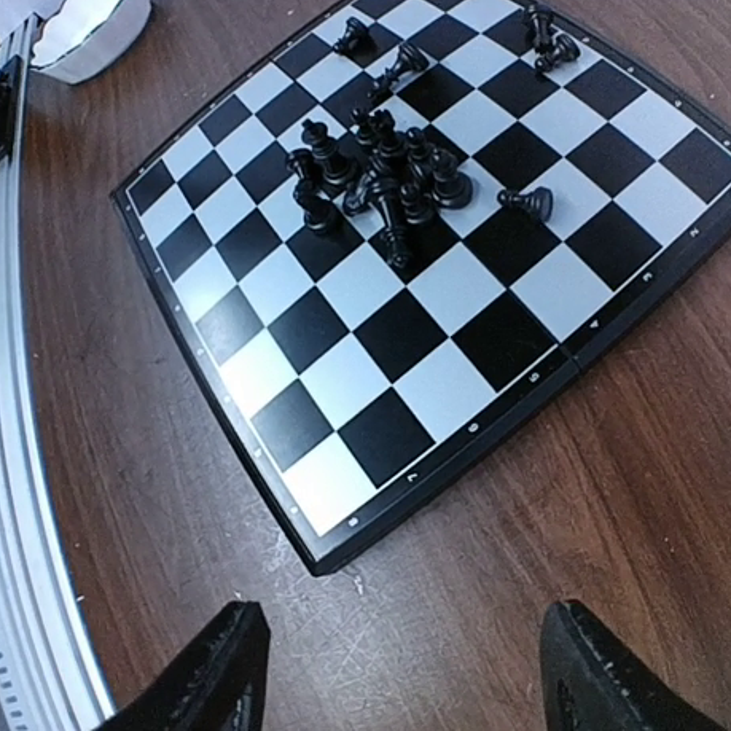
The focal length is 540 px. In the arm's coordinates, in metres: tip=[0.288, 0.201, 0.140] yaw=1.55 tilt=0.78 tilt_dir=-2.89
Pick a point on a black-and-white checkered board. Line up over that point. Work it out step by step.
Black-and-white checkered board: pixel (360, 379)
Where the gripper would land: (484, 571)
Gap right in the image ≈ -0.047 m
Gap up in the image ≈ 0.083 m
Image right, in the arm's axes = (cos(yaw), sin(yaw)) = (cos(1.55), sin(1.55)) = (0.021, 1.000)
Image up, in the arm's axes = (-sin(yaw), cos(yaw)) = (-1.000, 0.021)
Move = gap right · image right + gap up · image up = -0.047 · (0.021, 1.000) + 0.083 · (-1.000, 0.021) = (-0.084, -0.045) m
Goal = tip + move = (0.288, 0.201) + (-0.084, -0.045) = (0.204, 0.156) m
Length of the move = √((-0.084)² + (-0.045)²) = 0.095 m
Lined up before the move (within 0.02 m)? 0.095 ≥ 0.02, so no
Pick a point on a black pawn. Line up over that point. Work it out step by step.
Black pawn: pixel (537, 204)
Where the gripper would land: (484, 571)
Gap right in the image ≈ 0.037 m
Gap up in the image ≈ 0.154 m
Image right, in the arm's axes = (cos(yaw), sin(yaw)) = (cos(1.55), sin(1.55)) = (0.021, 1.000)
Image up, in the arm's axes = (-sin(yaw), cos(yaw)) = (-1.000, 0.021)
Move = gap right · image right + gap up · image up = 0.037 · (0.021, 1.000) + 0.154 · (-1.000, 0.021) = (-0.153, 0.040) m
Goal = tip + move = (0.288, 0.201) + (-0.153, 0.040) = (0.135, 0.241) m
Length of the move = √((-0.153)² + 0.040²) = 0.158 m
Lined up before the move (within 0.02 m)? 0.158 ≥ 0.02, so no
